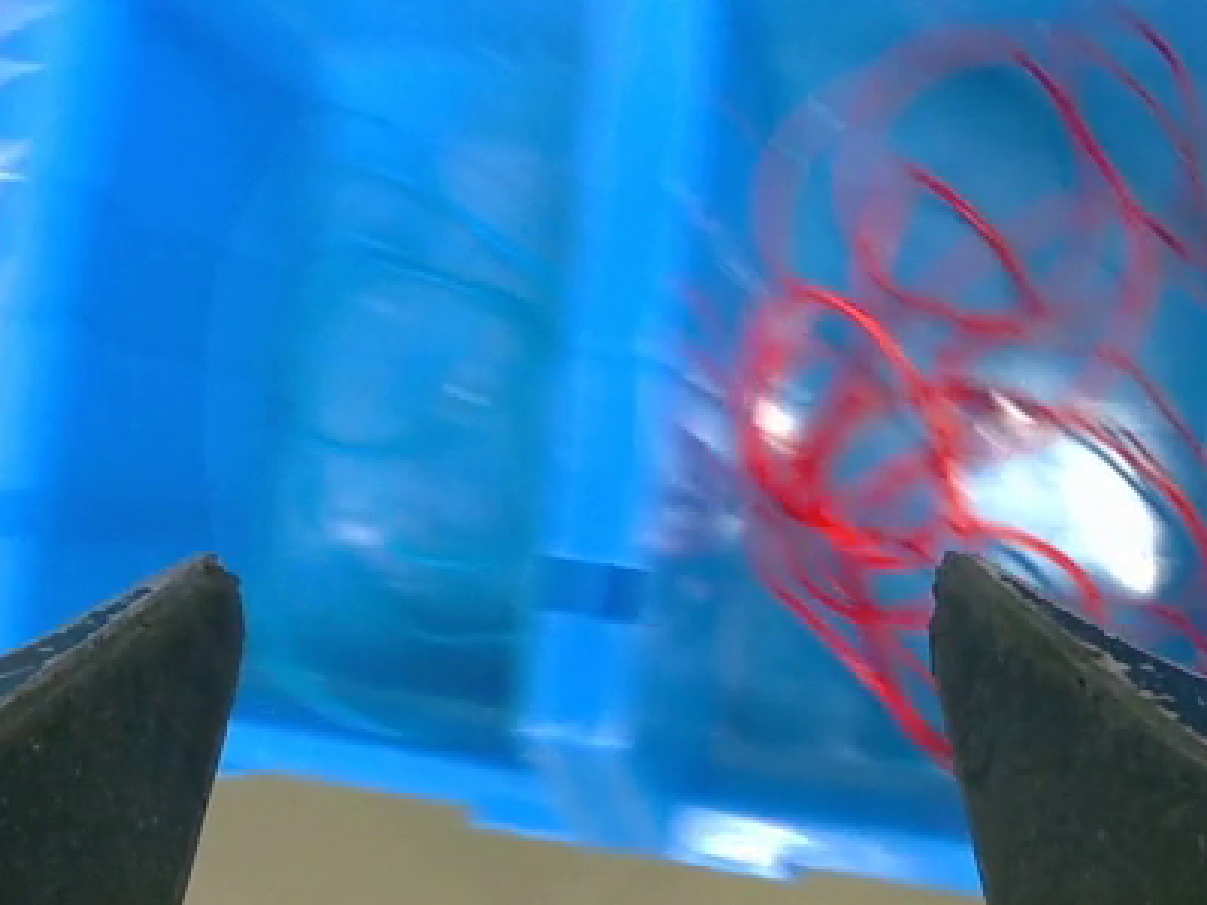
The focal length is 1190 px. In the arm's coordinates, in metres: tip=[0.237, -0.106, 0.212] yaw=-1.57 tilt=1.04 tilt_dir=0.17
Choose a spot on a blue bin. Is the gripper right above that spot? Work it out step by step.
Blue bin: at (255, 192)
Going straight down, the gripper lands at: (784, 585)
Gap right in the picture ≈ -0.152 m
Gap up in the picture ≈ 0.117 m
Picture right, in the arm's axes = (cos(yaw), sin(yaw)) = (cos(-1.57), sin(-1.57)) = (0.001, -1.000)
Picture up, in the arm's axes = (-sin(yaw), cos(yaw)) = (1.000, 0.001)
Move = gap right · picture right + gap up · picture up = -0.152 · (0.001, -1.000) + 0.117 · (1.000, 0.001) = (0.117, 0.152) m
Goal = tip + move = (0.237, -0.106) + (0.117, 0.152) = (0.354, 0.046) m
Distance to move = √(0.117² + 0.152²) = 0.192 m
Lined up (within 0.02 m)? 0.192 ≥ 0.02, so no
